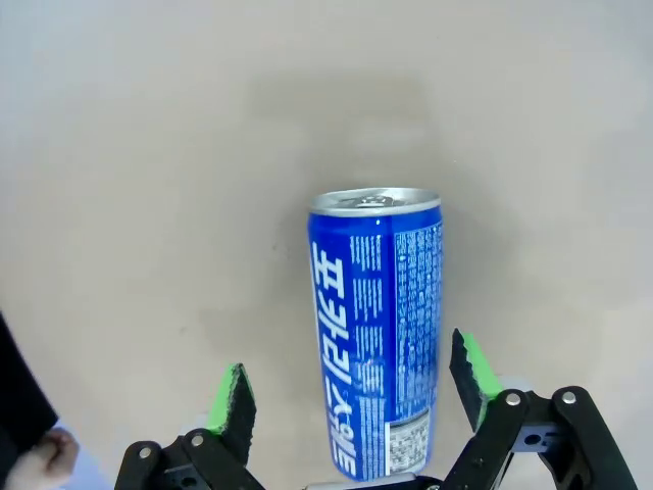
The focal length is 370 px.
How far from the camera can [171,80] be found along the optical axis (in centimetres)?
15.3

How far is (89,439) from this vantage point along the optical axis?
0.789ft

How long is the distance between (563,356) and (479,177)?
0.373 feet

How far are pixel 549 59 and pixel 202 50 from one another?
0.164m

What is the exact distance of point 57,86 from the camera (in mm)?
156

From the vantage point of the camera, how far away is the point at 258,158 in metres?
0.161

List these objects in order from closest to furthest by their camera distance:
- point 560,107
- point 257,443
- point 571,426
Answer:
point 571,426 < point 560,107 < point 257,443

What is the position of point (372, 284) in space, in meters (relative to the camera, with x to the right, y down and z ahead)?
(0.013, 0.007, 0.119)

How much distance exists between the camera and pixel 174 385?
20.6 cm

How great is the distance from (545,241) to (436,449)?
138 mm

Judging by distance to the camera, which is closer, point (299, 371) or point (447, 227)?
point (447, 227)

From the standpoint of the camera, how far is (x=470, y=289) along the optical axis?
16.9 centimetres

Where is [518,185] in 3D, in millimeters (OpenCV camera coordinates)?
(85, -36, 152)

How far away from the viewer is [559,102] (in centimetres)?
13.8

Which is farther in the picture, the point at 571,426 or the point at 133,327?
the point at 133,327

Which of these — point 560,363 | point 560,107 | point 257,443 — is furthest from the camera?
point 257,443

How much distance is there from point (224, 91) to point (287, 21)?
1.70 inches

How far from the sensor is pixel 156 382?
0.207 meters

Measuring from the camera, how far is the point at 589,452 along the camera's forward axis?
6.4cm

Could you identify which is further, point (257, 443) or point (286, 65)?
point (257, 443)

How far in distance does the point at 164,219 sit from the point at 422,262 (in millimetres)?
130

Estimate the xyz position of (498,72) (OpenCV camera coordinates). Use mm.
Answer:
(74, -85, 138)

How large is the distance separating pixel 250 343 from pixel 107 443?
0.183 metres
